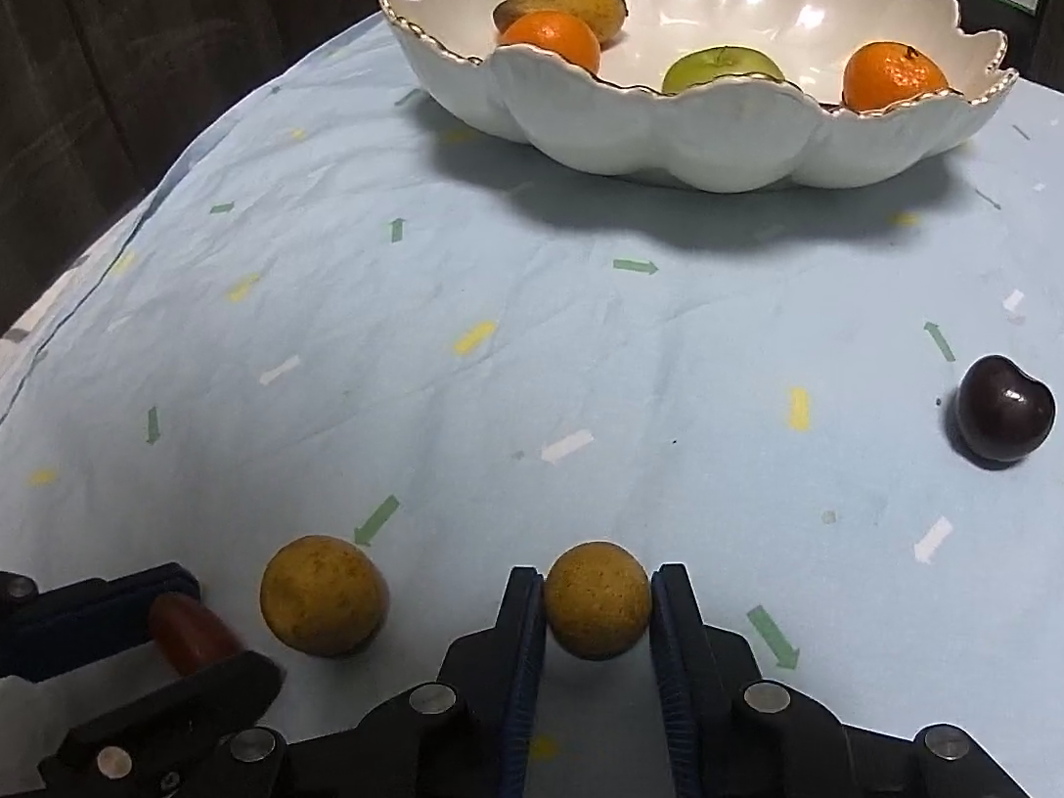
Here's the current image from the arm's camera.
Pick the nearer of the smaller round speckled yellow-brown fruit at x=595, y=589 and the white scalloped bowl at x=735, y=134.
The smaller round speckled yellow-brown fruit.
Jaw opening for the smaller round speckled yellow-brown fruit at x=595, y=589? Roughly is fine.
Approx. 2 cm.
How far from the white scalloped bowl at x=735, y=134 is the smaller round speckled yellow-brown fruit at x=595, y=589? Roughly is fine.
Approx. 12 cm.
